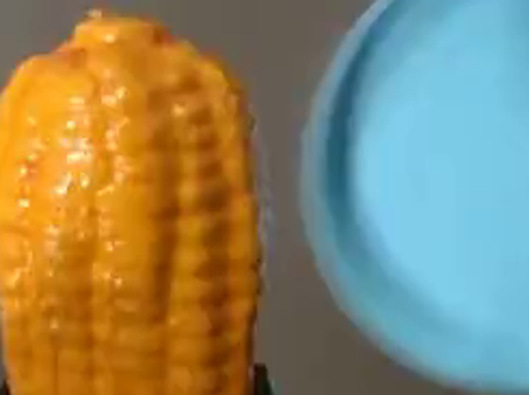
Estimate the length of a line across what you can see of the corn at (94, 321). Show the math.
True size ~ 3.6 cm
Endpoints: (0, 330), (256, 308)
Apparent size = sqrt((256 - 0)**2 + (330 - 308)**2) = 257 px
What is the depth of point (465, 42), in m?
0.298
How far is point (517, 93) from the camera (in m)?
0.303
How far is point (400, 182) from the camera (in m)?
0.312
